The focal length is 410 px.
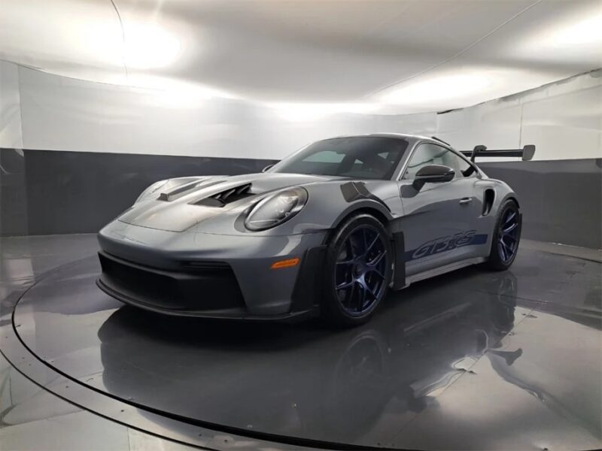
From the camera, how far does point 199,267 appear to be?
185 centimetres

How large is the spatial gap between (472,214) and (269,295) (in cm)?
199

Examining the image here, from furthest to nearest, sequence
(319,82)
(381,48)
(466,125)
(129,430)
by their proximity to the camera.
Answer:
1. (466,125)
2. (319,82)
3. (381,48)
4. (129,430)

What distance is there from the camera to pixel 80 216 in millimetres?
5285

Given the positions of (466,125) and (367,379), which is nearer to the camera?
(367,379)

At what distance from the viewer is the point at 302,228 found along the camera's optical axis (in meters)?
2.00

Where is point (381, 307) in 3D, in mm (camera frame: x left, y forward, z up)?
(-514, 2623, -523)

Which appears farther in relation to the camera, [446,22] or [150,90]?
[150,90]

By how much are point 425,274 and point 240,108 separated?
4.61 metres

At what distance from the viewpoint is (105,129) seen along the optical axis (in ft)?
17.7

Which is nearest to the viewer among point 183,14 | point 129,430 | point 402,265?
point 129,430

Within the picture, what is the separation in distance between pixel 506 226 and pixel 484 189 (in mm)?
595

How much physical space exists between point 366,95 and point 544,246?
3.01 meters

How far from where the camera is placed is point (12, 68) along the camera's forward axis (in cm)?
466

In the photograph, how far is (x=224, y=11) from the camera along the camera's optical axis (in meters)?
2.96

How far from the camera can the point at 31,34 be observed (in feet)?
11.7

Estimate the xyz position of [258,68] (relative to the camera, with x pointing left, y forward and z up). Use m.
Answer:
(0.46, 4.50, 1.71)

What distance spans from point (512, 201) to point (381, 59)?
1.84 metres

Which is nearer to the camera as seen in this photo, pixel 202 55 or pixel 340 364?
pixel 340 364

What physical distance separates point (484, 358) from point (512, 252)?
2.18m

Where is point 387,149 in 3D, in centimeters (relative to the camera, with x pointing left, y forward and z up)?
(-60, 289, 53)

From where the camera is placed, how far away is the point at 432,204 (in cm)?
275

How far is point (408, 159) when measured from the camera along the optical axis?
2.78 m
